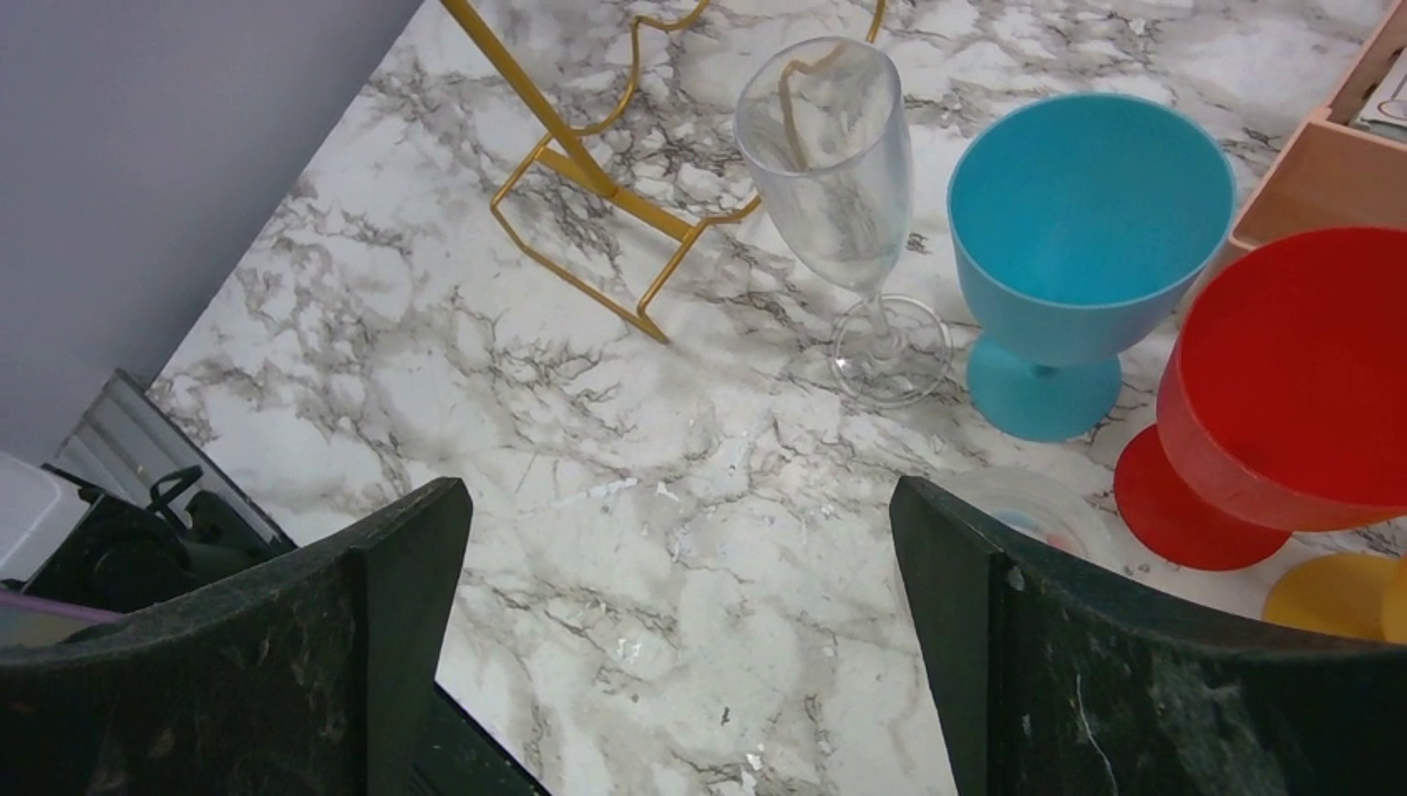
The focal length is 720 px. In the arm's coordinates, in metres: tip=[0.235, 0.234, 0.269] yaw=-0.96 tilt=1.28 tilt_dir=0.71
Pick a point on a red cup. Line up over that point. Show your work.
Red cup: at (1276, 397)
Spot straight below the gripper: (861, 613)
Gap right in the picture ≈ 0.169 m
Gap up in the picture ≈ 0.059 m
Picture right, in the arm's axes = (cos(yaw), sin(yaw)) = (cos(-0.96), sin(-0.96)) = (0.574, -0.819)
Picture up, in the arm's axes = (-sin(yaw), cos(yaw)) = (0.819, 0.574)
Move = gap right · picture right + gap up · picture up = 0.169 · (0.574, -0.819) + 0.059 · (0.819, 0.574) = (0.145, -0.105) m
Target = tip + move = (0.235, 0.234) + (0.145, -0.105) = (0.380, 0.129) m
Distance to move = √(0.145² + (-0.105)²) = 0.179 m
Lined up before the move (within 0.02 m)? 0.179 ≥ 0.02, so no
